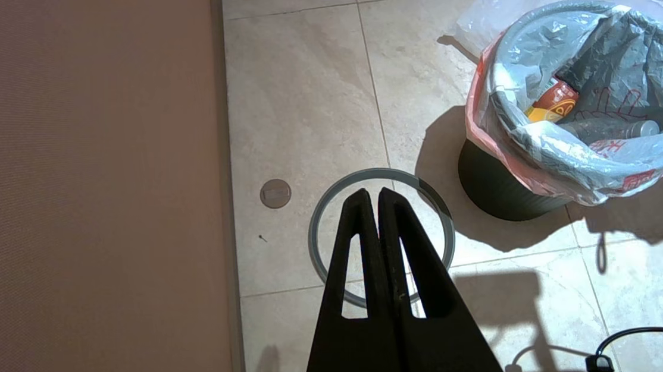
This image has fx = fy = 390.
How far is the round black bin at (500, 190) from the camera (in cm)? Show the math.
True size ≈ 16.4 cm
Edge pixels: (458, 164), (540, 214)
Size in pixels = sqrt((540 - 458)^2 + (214 - 164)^2) = 96 px
Depth = focal length * true size / size in pixels = 390 * 16.4 / 96 = 66.6 cm
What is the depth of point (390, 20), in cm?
85.2
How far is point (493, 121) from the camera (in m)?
0.455
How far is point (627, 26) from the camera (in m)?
0.495
